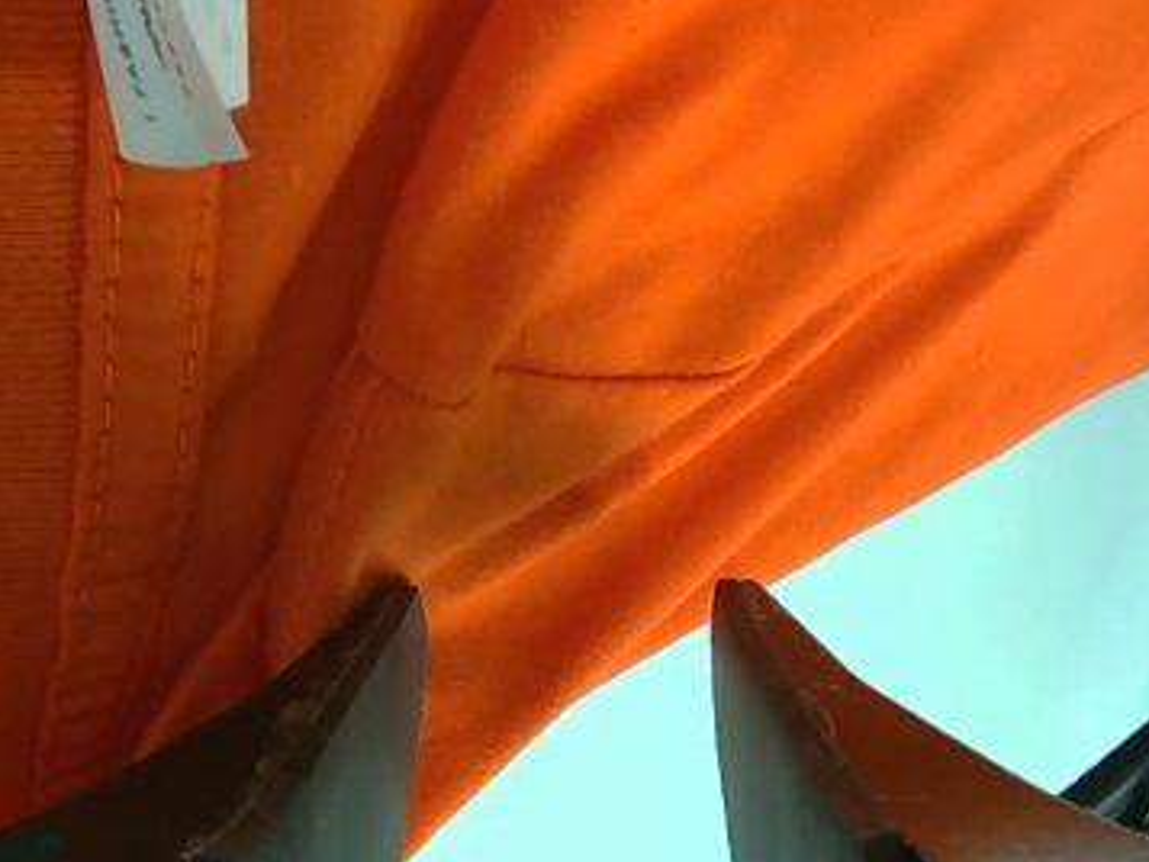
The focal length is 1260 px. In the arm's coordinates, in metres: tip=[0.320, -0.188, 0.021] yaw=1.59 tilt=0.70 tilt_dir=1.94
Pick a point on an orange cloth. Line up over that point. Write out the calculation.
Orange cloth: at (786, 85)
Going straight down, the gripper lands at: (520, 581)
Gap right in the image ≈ 0.039 m
Gap up in the image ≈ 0.052 m
Image right, in the arm's axes = (cos(yaw), sin(yaw)) = (cos(1.59), sin(1.59)) = (-0.019, 1.000)
Image up, in the arm's axes = (-sin(yaw), cos(yaw)) = (-1.000, -0.019)
Move = gap right × image right + gap up × image up = 0.039 × (-0.019, 1.000) + 0.052 × (-1.000, -0.019) = (-0.053, 0.038) m
Goal = tip + move = (0.320, -0.188) + (-0.053, 0.038) = (0.267, -0.150) m
Distance to move = √((-0.053)² + 0.038²) = 0.065 m
Lined up to begin with (within 0.02 m)? 0.065 ≥ 0.02, so no
